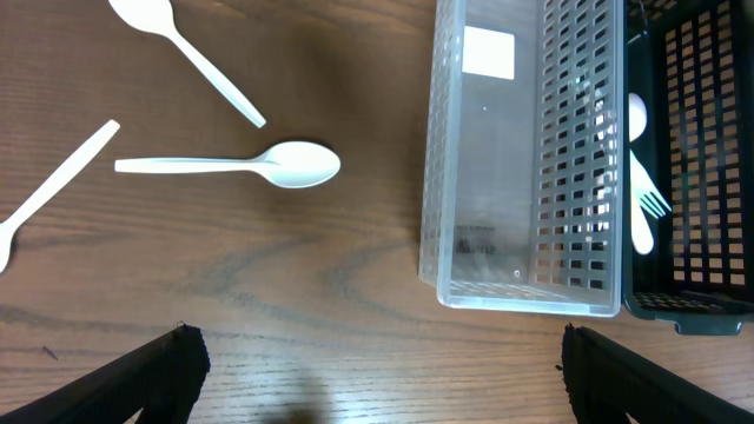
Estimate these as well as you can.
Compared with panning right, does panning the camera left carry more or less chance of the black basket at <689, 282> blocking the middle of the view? less
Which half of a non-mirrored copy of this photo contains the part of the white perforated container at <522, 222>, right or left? right
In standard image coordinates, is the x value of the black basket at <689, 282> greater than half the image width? yes
